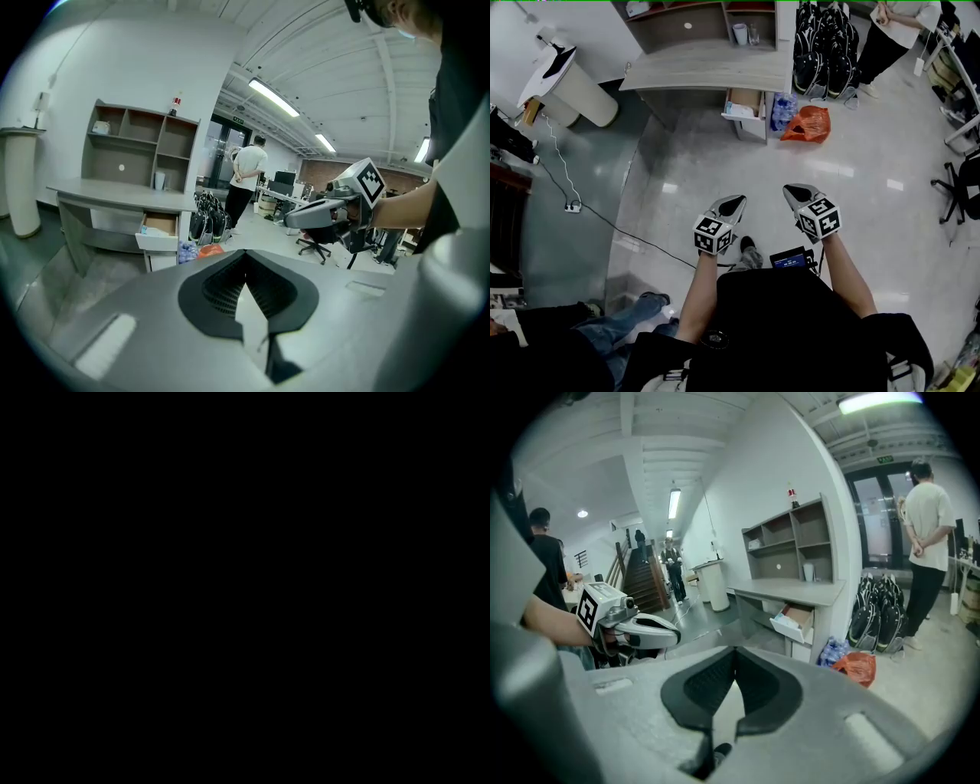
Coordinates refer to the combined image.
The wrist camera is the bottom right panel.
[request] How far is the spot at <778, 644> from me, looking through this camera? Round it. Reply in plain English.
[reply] The distance from the camera to the spot at <778, 644> is 121cm.
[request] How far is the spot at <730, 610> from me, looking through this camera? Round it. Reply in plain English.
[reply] The distance from the camera to the spot at <730, 610> is 178cm.
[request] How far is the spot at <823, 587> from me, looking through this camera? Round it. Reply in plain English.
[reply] The distance from the camera to the spot at <823, 587> is 65cm.
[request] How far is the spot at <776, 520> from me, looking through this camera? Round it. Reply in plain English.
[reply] The distance from the camera to the spot at <776, 520> is 91cm.
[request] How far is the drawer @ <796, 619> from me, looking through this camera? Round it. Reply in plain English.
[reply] The distance from the camera to the drawer @ <796, 619> is 64cm.
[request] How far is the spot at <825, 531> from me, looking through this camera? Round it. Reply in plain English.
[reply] The distance from the camera to the spot at <825, 531> is 68cm.
